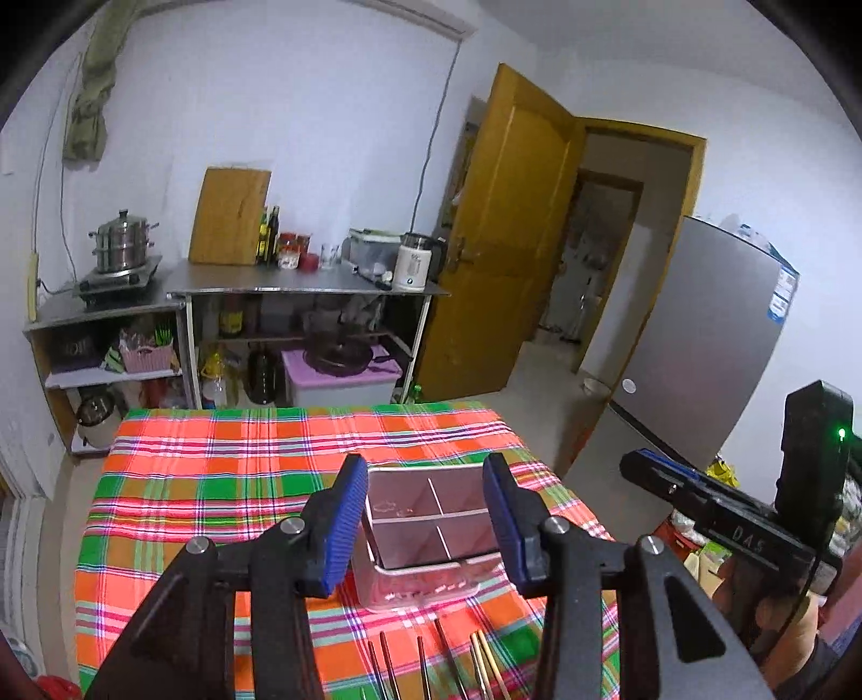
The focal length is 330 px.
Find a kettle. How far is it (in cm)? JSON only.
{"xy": [411, 261], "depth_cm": 132.5}
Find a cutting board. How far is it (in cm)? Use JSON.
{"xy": [228, 216], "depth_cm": 113.4}
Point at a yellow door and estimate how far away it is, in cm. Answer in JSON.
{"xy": [506, 242], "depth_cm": 166.1}
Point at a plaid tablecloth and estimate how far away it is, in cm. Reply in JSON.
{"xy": [215, 485], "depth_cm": 36.0}
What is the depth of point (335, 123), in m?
1.19
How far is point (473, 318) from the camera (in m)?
1.82
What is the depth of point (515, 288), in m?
1.90
